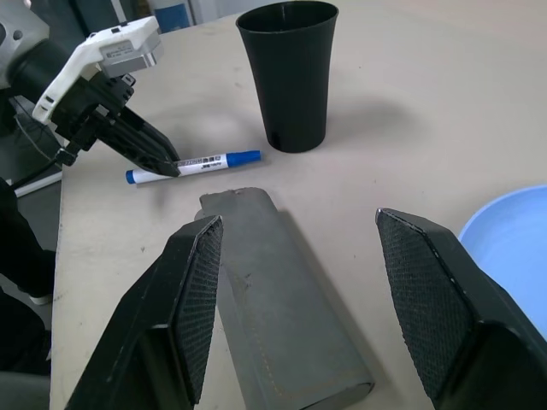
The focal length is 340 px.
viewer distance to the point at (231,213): 0.248 meters
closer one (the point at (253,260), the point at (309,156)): the point at (253,260)
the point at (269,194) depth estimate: 0.287 meters
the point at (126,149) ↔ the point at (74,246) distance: 0.090 meters
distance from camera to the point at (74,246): 0.273 meters
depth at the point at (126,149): 0.286 meters
